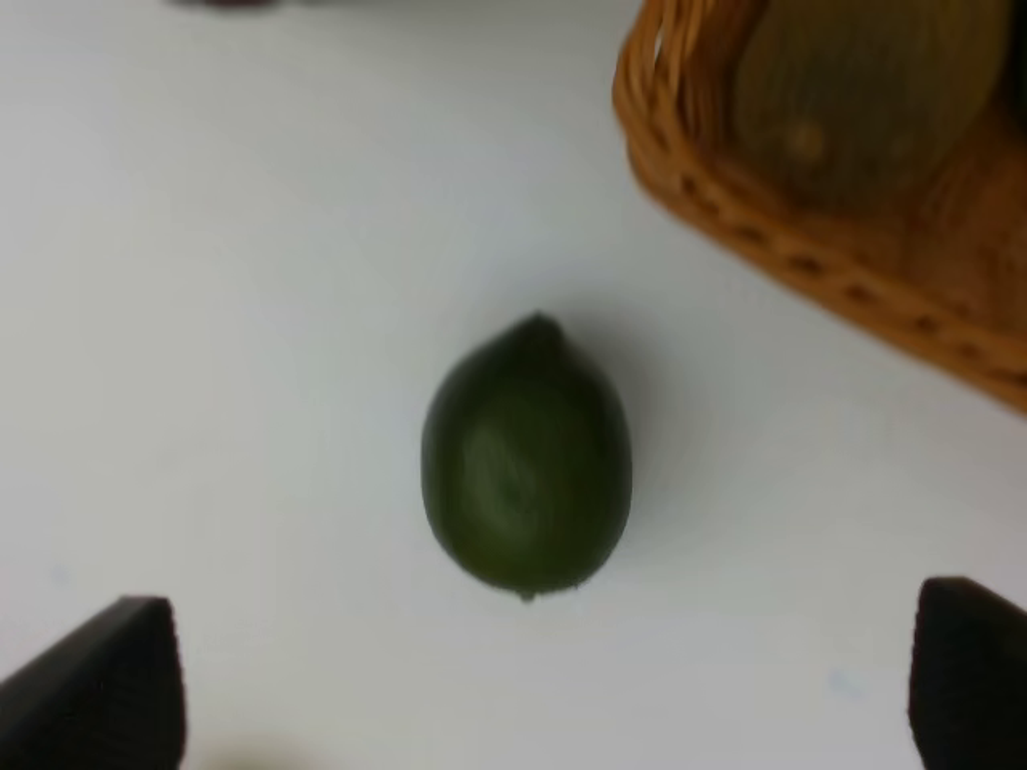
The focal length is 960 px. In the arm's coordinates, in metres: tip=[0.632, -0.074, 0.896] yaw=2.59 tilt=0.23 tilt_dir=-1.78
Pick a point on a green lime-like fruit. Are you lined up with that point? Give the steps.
Green lime-like fruit: at (528, 457)
Where the gripper would land: (565, 443)
Error right in the picture: about -0.009 m
Error up in the picture: about -0.003 m
Picture right, in the arm's axes = (cos(yaw), sin(yaw)) = (cos(2.59), sin(2.59)) = (-0.852, 0.524)
Picture up, in the arm's axes = (-sin(yaw), cos(yaw)) = (-0.524, -0.852)
Move = error right * picture right + error up * picture up = -0.009 * (-0.852, 0.524) + (-0.003) * (-0.524, -0.852) = (0.009, -0.002) m
New position = tip + move = (0.632, -0.074) + (0.009, -0.002) = (0.641, -0.076) m
Distance to move = sqrt(0.009^2 + (-0.002)^2) = 0.009 m
Lined up (within 0.02 m)? 0.009 < 0.02, so yes
